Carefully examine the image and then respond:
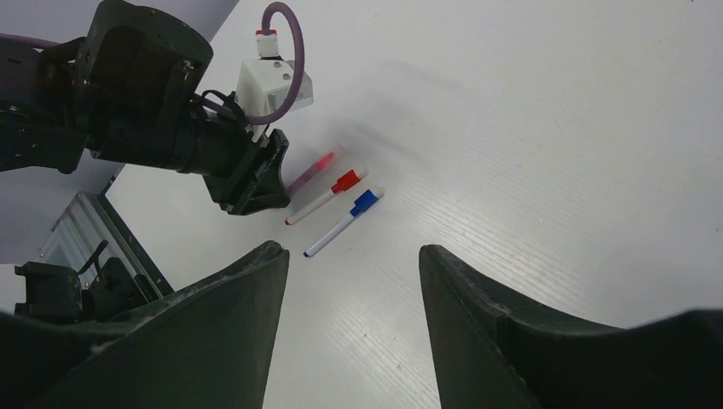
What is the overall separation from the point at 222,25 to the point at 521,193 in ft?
1.85

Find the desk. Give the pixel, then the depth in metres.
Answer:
(555, 128), 0.345 metres

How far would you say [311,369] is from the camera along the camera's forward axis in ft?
1.25

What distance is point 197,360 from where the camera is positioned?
0.07 meters

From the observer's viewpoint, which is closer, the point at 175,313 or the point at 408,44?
the point at 175,313

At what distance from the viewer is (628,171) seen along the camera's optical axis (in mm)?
309

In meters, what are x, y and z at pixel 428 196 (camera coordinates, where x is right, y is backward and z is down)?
(0.072, -0.379, -0.007)

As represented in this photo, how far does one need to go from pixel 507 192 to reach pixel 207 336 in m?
0.33

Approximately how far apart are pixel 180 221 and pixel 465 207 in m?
0.40

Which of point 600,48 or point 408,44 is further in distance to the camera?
point 408,44

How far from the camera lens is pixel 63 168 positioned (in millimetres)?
257

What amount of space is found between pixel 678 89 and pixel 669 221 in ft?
0.39

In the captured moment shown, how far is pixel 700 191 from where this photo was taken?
11.17 inches

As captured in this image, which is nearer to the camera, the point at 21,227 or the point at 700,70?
the point at 700,70

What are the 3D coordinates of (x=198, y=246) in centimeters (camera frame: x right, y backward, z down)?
(-21.9, -50.1, 6.0)

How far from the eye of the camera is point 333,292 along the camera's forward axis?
1.291 feet

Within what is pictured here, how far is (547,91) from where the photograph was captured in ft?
1.17

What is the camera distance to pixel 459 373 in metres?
0.09
